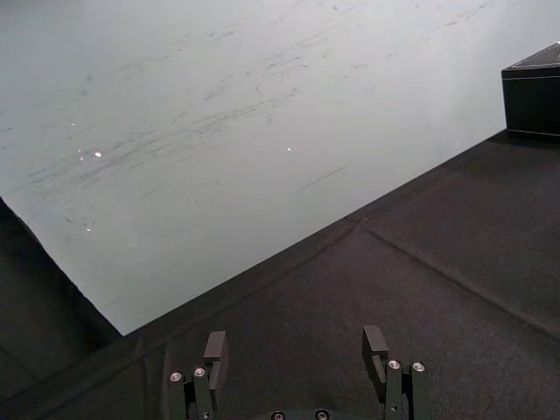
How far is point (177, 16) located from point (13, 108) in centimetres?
30.8

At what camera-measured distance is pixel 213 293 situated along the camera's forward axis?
52.3 centimetres

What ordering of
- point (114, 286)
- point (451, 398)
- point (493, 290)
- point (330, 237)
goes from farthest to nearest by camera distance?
1. point (114, 286)
2. point (330, 237)
3. point (493, 290)
4. point (451, 398)

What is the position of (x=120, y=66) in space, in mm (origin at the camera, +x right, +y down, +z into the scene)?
(-271, -239, 574)

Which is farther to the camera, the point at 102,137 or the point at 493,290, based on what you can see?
the point at 102,137

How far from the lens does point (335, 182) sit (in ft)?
2.37

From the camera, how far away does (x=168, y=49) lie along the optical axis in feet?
1.90

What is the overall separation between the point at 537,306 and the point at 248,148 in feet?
1.63

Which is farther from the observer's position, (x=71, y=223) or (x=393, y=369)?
(x=71, y=223)

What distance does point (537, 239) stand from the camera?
1.148 ft

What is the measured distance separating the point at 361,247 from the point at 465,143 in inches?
19.79

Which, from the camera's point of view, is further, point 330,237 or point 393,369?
point 330,237

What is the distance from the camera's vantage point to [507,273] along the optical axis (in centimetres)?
32.8

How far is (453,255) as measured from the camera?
0.38m

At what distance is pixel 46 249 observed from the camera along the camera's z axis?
1.990ft

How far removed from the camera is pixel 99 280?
64.6 centimetres

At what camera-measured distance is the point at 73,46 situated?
55.9cm

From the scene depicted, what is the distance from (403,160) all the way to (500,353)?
0.55 metres

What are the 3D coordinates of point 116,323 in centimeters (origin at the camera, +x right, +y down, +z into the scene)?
(-32.4, 22.1, 67.3)

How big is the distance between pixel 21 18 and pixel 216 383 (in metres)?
0.68

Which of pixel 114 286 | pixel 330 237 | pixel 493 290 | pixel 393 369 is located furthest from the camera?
pixel 114 286

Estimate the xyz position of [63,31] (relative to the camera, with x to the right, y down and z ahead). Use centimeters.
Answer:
(-35.5, -29.0, 55.6)

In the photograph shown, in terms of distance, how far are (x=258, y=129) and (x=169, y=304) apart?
0.39m
